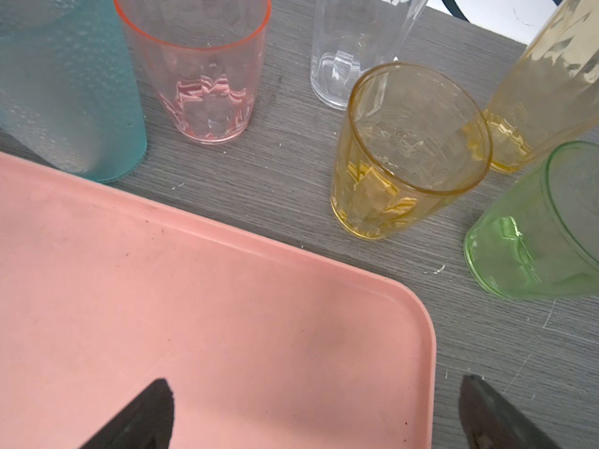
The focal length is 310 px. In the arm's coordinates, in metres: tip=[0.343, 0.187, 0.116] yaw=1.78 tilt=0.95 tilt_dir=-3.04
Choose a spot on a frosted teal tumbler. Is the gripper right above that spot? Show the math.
Frosted teal tumbler: at (3, 14)
Where the gripper would land: (289, 387)
Error right in the image ~ -0.158 m
Error up in the image ~ 0.161 m
Image right, in the arm's axes = (cos(yaw), sin(yaw)) = (cos(1.78), sin(1.78)) = (-0.208, 0.978)
Image up, in the arm's axes = (-sin(yaw), cos(yaw)) = (-0.978, -0.208)
Move = error right * image right + error up * image up = -0.158 * (-0.208, 0.978) + 0.161 * (-0.978, -0.208) = (-0.125, -0.188) m
New position = tip + move = (0.343, 0.187) + (-0.125, -0.188) = (0.218, -0.001) m
Distance to move = sqrt((-0.125)**2 + (-0.188)**2) = 0.226 m
Lined up (within 0.02 m)? 0.226 >= 0.02, so no
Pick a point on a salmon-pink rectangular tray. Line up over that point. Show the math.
Salmon-pink rectangular tray: at (75, 291)
Where the gripper would land: (289, 387)
Error right in the image ~ -0.127 m
Error up in the image ~ 0.047 m
Image right, in the arm's axes = (cos(yaw), sin(yaw)) = (cos(1.78), sin(1.78)) = (-0.208, 0.978)
Image up, in the arm's axes = (-sin(yaw), cos(yaw)) = (-0.978, -0.208)
Move = error right * image right + error up * image up = -0.127 * (-0.208, 0.978) + 0.047 * (-0.978, -0.208) = (-0.020, -0.134) m
New position = tip + move = (0.343, 0.187) + (-0.020, -0.134) = (0.323, 0.053) m
Distance to move = sqrt((-0.020)**2 + (-0.134)**2) = 0.135 m
Lined up before the move (within 0.02 m)? 0.135 >= 0.02, so no
